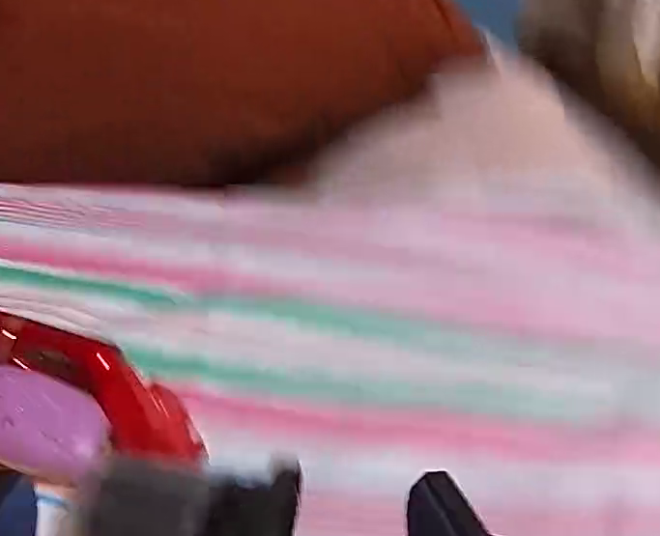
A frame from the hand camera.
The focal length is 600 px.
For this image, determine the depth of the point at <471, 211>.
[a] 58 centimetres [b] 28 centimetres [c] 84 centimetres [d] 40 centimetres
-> [d]
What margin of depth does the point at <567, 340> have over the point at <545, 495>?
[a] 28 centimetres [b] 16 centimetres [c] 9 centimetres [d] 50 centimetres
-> [c]
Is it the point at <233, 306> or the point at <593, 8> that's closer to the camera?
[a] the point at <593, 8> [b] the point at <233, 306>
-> [b]
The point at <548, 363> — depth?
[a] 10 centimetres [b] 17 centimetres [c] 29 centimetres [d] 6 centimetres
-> [c]
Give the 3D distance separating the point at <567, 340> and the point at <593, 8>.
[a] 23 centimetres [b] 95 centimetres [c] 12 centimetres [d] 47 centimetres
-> [b]
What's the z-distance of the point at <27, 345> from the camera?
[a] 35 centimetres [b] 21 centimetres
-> [b]
